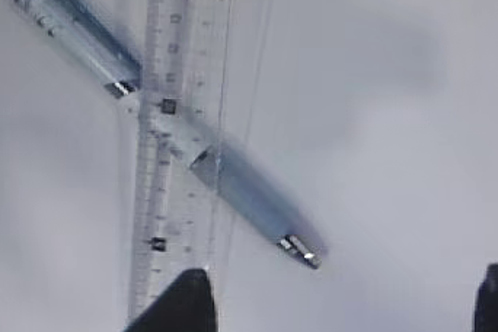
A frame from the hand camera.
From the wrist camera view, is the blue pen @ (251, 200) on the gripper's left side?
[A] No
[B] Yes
[B]
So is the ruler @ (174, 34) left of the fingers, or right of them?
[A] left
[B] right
[A]
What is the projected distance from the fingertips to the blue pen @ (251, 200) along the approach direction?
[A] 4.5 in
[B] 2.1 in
[A]
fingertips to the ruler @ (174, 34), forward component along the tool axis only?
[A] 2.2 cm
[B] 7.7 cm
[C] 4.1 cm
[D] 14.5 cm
[D]
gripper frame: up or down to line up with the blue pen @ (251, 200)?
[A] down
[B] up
[A]
